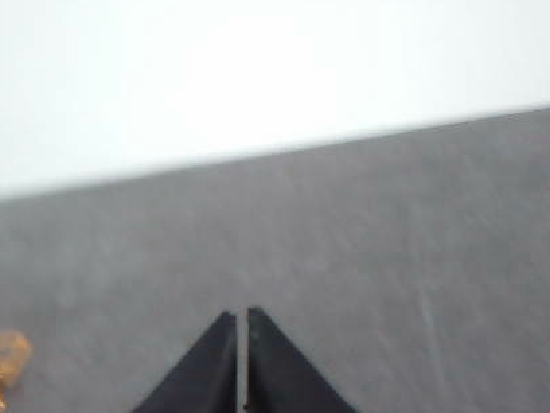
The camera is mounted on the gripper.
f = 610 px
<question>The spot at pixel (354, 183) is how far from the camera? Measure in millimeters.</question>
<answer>613 mm, roughly.</answer>
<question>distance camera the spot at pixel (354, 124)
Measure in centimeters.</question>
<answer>73.3 cm or so.</answer>
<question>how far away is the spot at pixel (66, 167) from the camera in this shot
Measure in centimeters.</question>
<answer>About 72.9 cm.</answer>
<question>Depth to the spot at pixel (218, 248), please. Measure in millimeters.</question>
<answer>Estimated at 524 mm.</answer>
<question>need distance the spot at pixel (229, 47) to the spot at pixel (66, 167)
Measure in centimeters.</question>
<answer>About 24.7 cm, straight-line.</answer>
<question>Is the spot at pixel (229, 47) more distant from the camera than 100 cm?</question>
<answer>no</answer>
